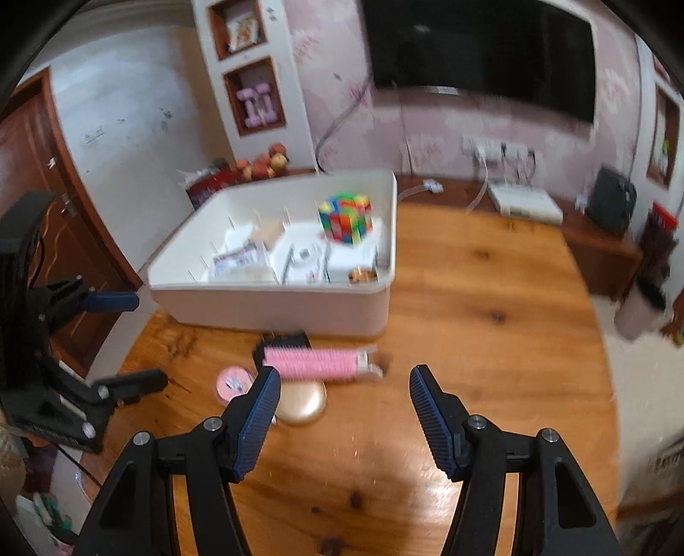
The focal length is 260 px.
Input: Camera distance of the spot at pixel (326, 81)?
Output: Approximately 89.9 centimetres
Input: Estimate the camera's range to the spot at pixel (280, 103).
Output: Approximately 93.4 centimetres
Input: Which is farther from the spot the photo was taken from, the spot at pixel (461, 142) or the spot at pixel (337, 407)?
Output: The spot at pixel (461, 142)
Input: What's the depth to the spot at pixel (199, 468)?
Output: Approximately 5.4 centimetres
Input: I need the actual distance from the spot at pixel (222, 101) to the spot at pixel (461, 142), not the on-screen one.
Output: Approximately 118.6 centimetres
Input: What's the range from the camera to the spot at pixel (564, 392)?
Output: Approximately 19.0 centimetres
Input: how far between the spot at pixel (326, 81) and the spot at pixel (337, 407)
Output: Approximately 130.0 centimetres
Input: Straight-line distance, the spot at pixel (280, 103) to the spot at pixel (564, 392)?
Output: Approximately 136.0 centimetres
